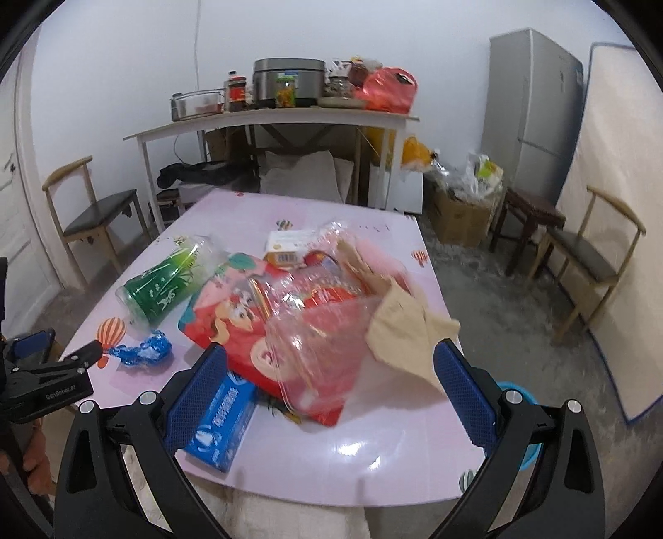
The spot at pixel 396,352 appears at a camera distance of 21.9 cm.
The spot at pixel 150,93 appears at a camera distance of 116.5 cm.
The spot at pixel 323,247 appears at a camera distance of 38.4 cm.
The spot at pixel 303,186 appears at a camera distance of 132.1 cm.
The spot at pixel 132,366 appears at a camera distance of 24.7 cm.
